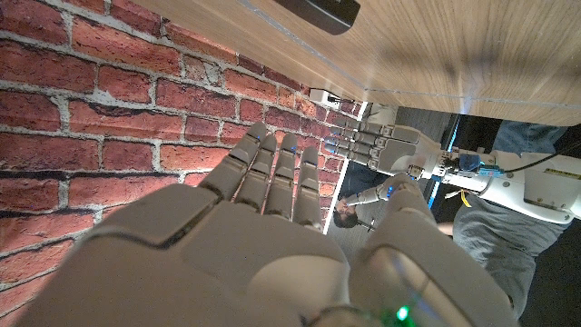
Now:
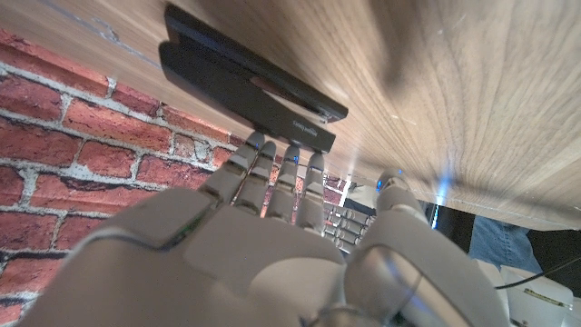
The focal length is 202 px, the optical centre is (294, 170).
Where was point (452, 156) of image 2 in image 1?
[494, 13]
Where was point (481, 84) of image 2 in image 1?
out of view
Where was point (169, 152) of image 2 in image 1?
[181, 75]
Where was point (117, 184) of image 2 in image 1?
[140, 110]
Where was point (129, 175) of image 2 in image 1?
[149, 100]
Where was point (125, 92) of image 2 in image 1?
[123, 7]
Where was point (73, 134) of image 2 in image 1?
[86, 59]
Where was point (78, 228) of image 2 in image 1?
[117, 151]
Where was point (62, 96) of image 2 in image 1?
[62, 15]
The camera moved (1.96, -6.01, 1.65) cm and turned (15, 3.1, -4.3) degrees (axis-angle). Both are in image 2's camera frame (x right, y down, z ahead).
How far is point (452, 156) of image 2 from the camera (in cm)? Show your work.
Same point in image 1: (494, 13)
Lens distortion: small, but non-square pixels can throw off triangulation
Depth ≈ 23.4 cm
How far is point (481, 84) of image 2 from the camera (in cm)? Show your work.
Same point in image 1: out of view, so can't triangulate
Depth ≈ 11.4 cm
